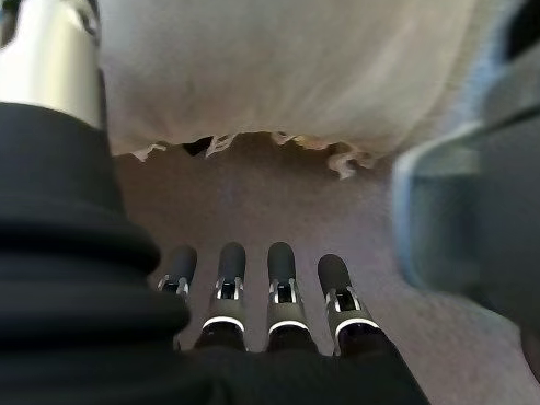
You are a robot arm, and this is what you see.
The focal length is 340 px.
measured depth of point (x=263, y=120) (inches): 10
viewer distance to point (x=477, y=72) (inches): 14
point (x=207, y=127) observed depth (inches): 9
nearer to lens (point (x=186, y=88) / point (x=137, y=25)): point (x=137, y=25)
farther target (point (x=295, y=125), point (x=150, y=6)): point (x=295, y=125)
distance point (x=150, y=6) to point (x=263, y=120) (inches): 4
